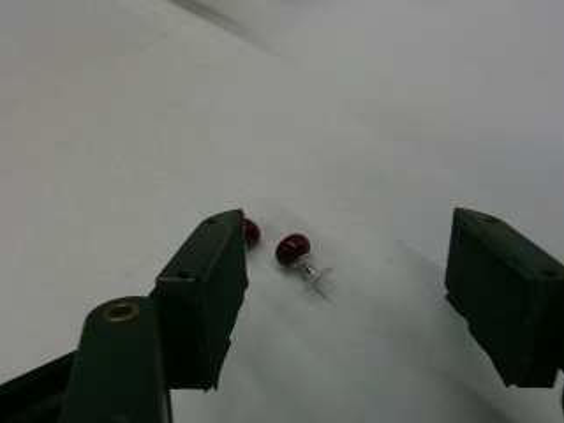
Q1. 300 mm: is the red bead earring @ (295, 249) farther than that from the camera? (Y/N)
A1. N.

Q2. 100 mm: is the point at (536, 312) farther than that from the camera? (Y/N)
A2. N.

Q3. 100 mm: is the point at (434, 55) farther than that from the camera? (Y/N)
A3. Y.

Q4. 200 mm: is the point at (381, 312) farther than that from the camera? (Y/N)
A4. N.

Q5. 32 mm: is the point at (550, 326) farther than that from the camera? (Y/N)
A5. Y.

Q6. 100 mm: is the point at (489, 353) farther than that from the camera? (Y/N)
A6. N.

